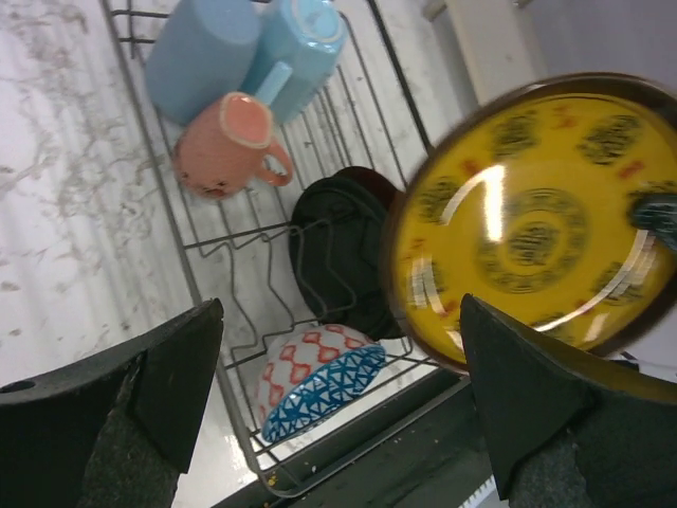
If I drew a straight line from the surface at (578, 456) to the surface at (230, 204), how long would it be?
0.373 metres.
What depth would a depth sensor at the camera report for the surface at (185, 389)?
0.115 metres.
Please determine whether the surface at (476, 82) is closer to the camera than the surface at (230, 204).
No.
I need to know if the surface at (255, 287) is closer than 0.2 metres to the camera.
No.
